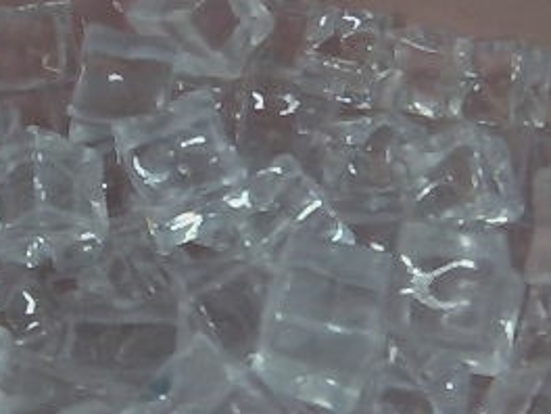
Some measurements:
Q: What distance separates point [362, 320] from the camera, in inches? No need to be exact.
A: approx. 7 inches
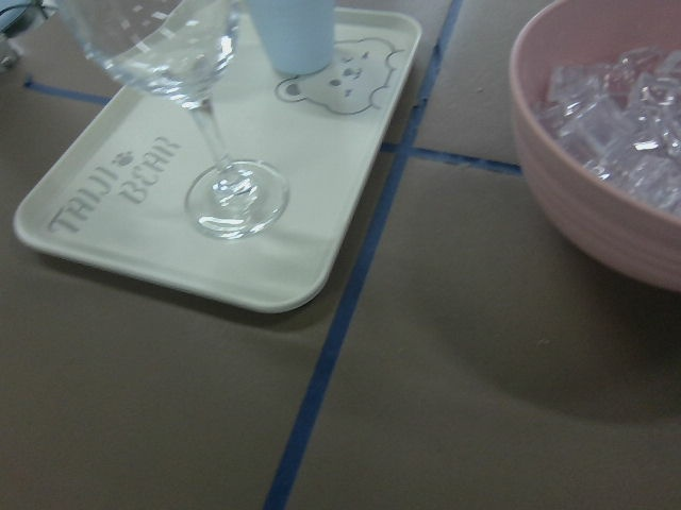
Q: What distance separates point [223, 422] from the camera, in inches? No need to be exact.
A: approx. 10 inches
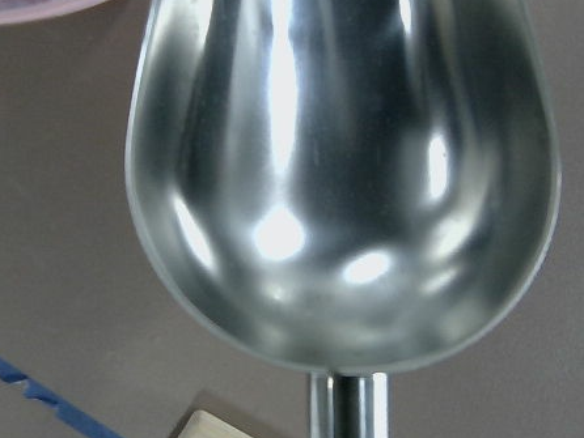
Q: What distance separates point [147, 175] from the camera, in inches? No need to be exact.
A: approx. 5 inches
